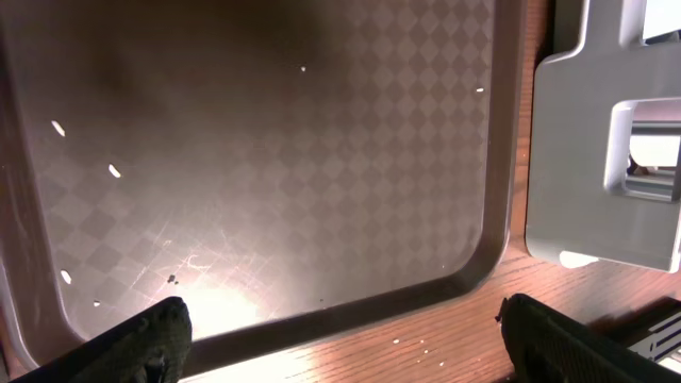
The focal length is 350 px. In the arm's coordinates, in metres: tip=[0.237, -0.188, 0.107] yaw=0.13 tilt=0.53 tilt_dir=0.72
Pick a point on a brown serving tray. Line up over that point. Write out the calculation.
Brown serving tray: at (259, 147)
Where the gripper would land: (253, 219)
Gap right in the picture ≈ 0.004 m
Gap up in the picture ≈ 0.041 m
Picture right, in the arm's axes = (cos(yaw), sin(yaw)) = (cos(0.13), sin(0.13)) = (0.992, 0.130)
Picture up, in the arm's axes = (-sin(yaw), cos(yaw)) = (-0.130, 0.992)
Move = gap right · picture right + gap up · picture up = 0.004 · (0.992, 0.130) + 0.041 · (-0.130, 0.992) = (-0.001, 0.041) m
Goal = tip + move = (0.237, -0.188) + (-0.001, 0.041) = (0.236, -0.147) m
Length of the move = √((-0.001)² + 0.041²) = 0.041 m
Lined up to begin with (within 0.02 m)? 0.041 ≥ 0.02, so no
